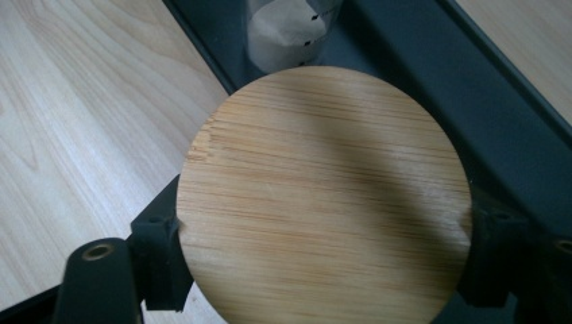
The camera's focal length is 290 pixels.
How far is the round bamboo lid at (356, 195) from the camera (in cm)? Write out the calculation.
Actual size: about 6.1 cm
Endpoints: (178, 195), (470, 195)
Size in pixels = 470 - 178 = 292 px
Distance = focal length * actual size / size in pixels = 290 * 6.1 / 292 = 6.1 cm
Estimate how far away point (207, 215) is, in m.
0.06
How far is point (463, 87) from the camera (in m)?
0.23
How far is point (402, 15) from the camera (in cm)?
23.9
